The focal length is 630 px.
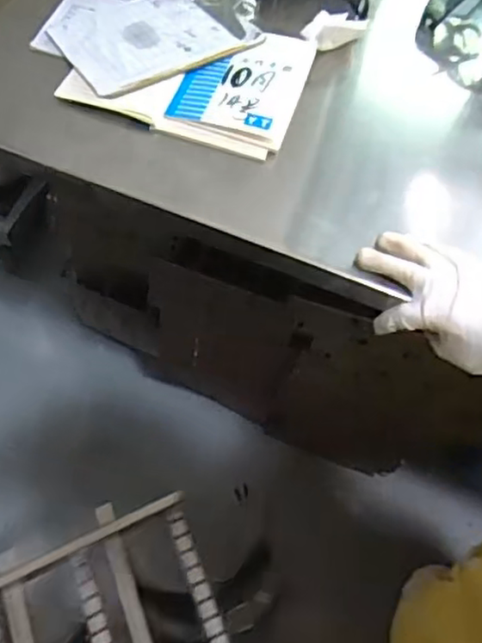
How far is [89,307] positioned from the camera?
1.200 m

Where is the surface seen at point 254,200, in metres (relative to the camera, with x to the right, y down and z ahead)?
(0.021, -0.227, 1.166)

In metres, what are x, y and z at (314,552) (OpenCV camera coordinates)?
(0.126, 0.416, 1.271)

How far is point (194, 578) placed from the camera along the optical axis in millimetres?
535

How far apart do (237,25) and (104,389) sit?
2.784 feet

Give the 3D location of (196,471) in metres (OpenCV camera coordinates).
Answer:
(-0.095, 0.287, 1.300)

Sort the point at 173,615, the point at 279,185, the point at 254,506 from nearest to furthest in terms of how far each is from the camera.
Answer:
the point at 173,615 < the point at 279,185 < the point at 254,506

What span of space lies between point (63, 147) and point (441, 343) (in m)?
0.406

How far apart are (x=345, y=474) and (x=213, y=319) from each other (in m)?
0.562

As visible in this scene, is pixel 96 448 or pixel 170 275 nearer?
pixel 170 275

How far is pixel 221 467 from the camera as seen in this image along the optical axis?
4.286ft

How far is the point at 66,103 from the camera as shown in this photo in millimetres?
640

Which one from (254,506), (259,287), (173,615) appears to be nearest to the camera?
(173,615)

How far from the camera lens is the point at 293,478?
1309 millimetres

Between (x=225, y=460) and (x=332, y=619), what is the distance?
1.054ft

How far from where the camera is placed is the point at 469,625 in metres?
0.824

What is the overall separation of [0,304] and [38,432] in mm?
302

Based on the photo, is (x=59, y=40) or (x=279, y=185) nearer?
(x=59, y=40)

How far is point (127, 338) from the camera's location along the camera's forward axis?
1.268m

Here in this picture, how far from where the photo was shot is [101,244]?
1.023 metres

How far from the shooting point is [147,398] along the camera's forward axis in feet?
4.428

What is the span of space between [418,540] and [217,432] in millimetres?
416

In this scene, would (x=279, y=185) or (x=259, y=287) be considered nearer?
(x=259, y=287)
